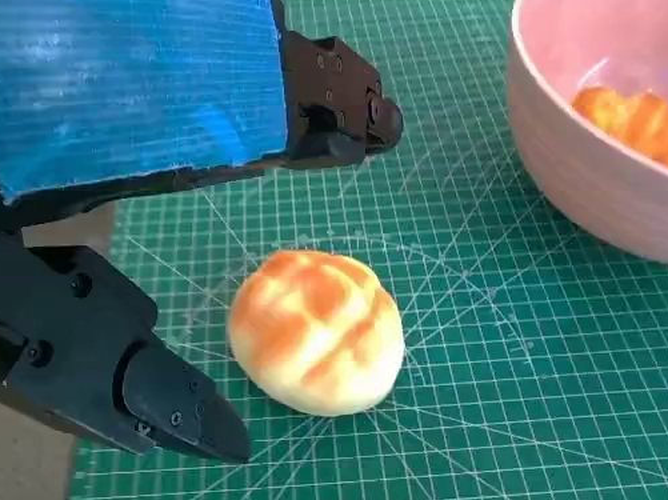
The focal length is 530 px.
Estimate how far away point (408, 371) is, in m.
0.246
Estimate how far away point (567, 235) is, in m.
0.289
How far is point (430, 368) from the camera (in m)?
0.247
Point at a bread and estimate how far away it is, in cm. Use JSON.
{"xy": [314, 330], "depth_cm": 21.0}
